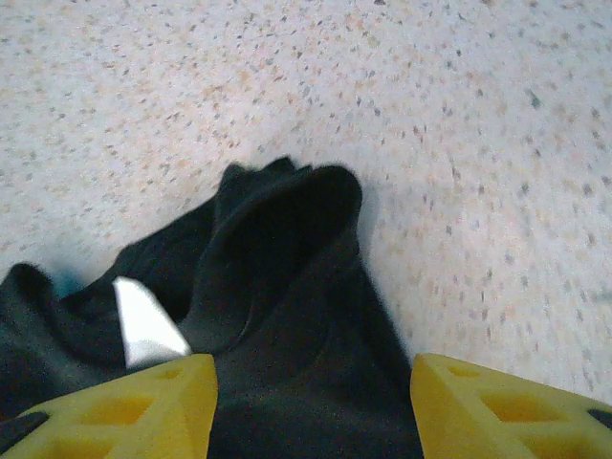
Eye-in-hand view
Q: How far back from the lens is the white tag located at (148, 325)?
A: 136mm
Q: Need depth of pixel (36, 53) from the camera.
A: 199mm
Q: Which is nearer in depth, pixel (505, 126) or pixel (204, 445)?
A: pixel (204, 445)
